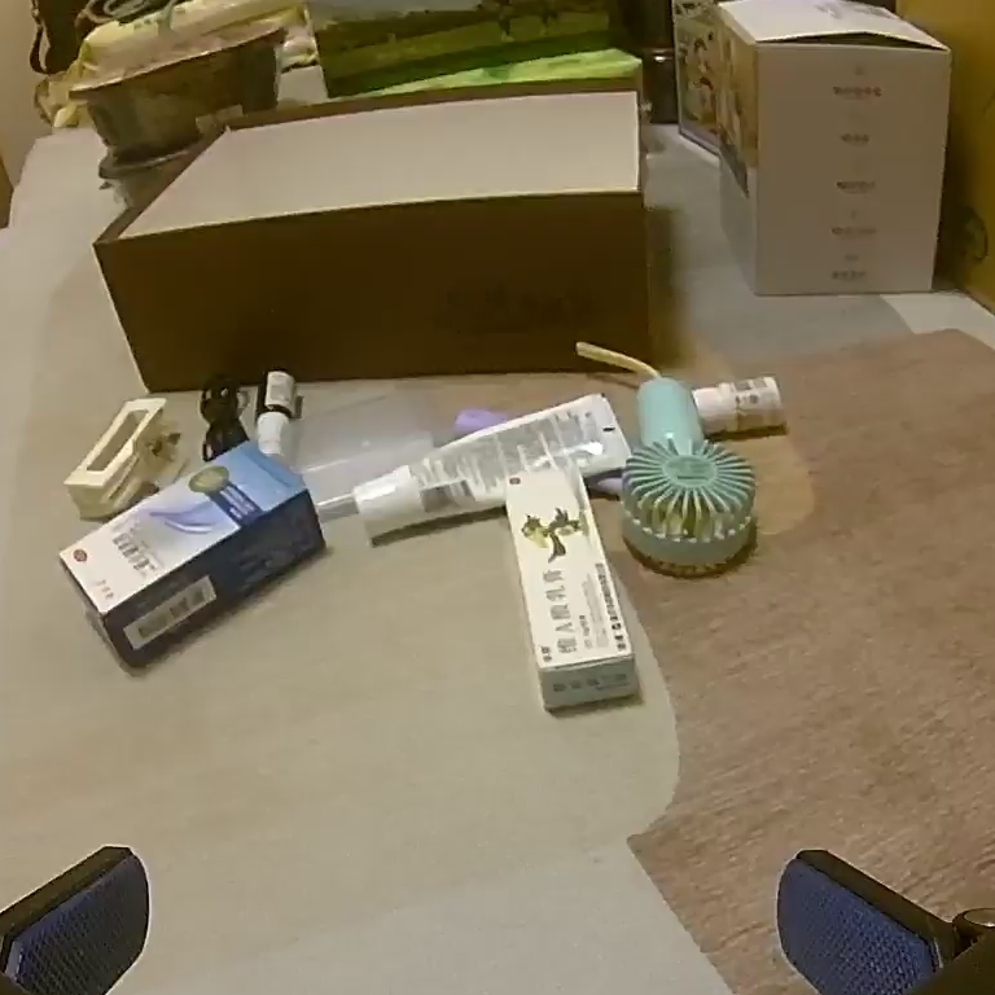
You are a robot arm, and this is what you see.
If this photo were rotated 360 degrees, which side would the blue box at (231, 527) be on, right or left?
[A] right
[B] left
[B]

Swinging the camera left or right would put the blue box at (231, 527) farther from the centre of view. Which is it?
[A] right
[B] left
[A]

